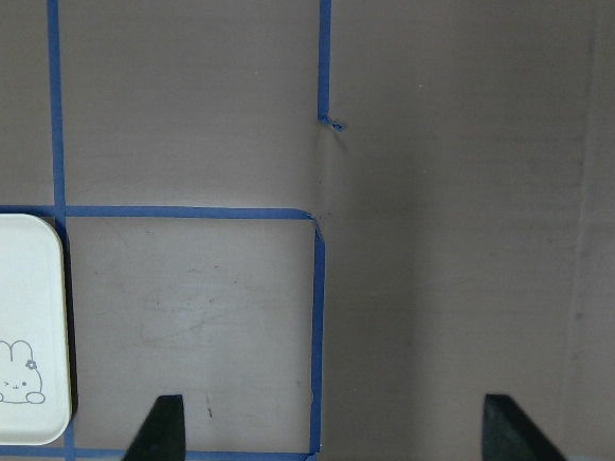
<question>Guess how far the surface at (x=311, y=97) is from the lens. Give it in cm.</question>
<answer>44.1 centimetres</answer>
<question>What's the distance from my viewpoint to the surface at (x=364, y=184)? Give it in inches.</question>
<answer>17.8 inches</answer>
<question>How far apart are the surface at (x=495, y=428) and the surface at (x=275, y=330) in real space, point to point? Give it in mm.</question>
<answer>342 millimetres</answer>
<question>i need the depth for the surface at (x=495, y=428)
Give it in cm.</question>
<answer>13.8 centimetres</answer>
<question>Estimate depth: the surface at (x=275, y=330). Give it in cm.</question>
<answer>46.8 centimetres</answer>
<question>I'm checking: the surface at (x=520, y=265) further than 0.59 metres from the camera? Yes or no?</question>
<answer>No</answer>
